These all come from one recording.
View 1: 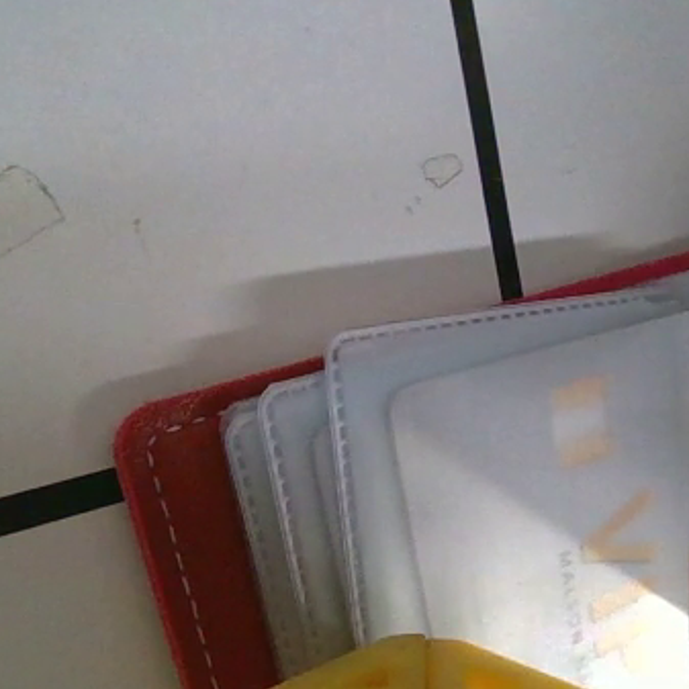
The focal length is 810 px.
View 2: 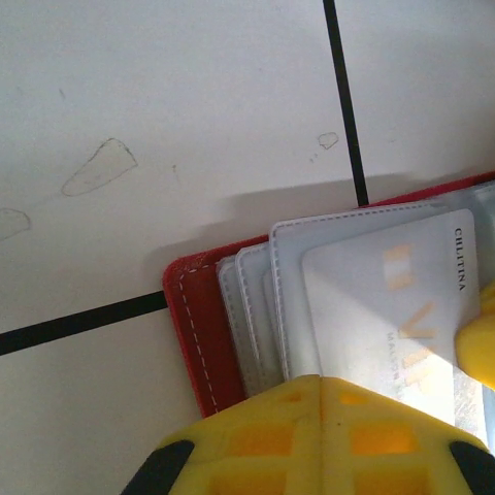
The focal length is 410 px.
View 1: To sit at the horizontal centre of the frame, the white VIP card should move left.
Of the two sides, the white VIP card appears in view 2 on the right.
